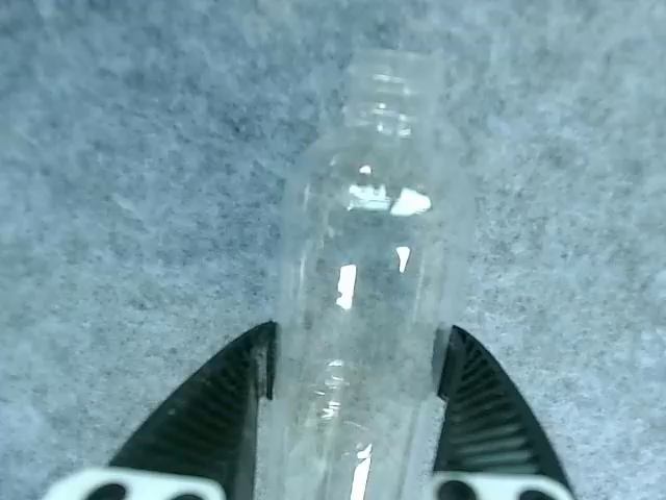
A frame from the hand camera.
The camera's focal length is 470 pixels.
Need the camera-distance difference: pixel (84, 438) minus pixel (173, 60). 38mm
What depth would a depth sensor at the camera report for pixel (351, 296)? 123mm
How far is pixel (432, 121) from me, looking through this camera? 114mm
